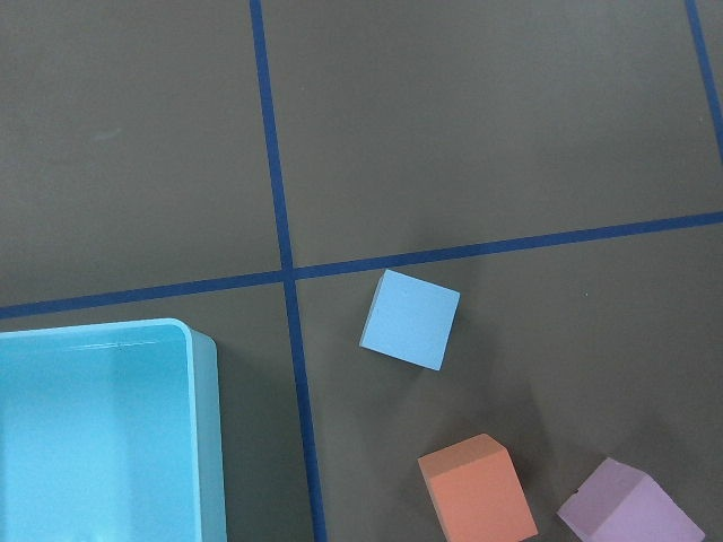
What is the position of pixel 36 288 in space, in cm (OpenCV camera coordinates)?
(-27.2, 1.3, 43.8)

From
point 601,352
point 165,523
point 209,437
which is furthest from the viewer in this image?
point 601,352

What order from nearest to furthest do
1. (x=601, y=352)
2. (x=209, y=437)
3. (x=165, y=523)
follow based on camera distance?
(x=209, y=437) → (x=165, y=523) → (x=601, y=352)

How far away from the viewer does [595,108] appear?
0.47 m

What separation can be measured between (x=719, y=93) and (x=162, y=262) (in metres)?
0.52

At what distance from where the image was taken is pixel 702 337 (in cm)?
45.0

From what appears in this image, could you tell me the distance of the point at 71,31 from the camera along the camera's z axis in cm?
46.5

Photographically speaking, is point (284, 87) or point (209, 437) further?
point (284, 87)

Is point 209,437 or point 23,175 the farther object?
point 23,175

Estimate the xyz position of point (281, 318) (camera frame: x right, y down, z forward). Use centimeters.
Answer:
(-6.7, 3.8, 44.1)

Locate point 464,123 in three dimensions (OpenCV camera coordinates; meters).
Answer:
(0.092, -0.133, 0.466)

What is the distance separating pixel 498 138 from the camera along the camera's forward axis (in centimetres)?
46.5

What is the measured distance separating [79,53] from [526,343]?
46.6 centimetres

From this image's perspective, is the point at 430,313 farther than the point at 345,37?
No

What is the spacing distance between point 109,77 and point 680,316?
1.774ft

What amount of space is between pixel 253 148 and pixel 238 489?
0.29 meters

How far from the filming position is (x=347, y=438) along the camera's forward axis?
43.1 cm

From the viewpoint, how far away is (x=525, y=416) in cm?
43.8

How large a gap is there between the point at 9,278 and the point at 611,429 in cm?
52.0

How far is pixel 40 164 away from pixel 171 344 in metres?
0.20

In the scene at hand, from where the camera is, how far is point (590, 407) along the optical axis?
44.0cm

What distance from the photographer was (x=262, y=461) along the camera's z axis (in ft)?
1.40

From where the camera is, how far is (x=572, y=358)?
17.49 inches
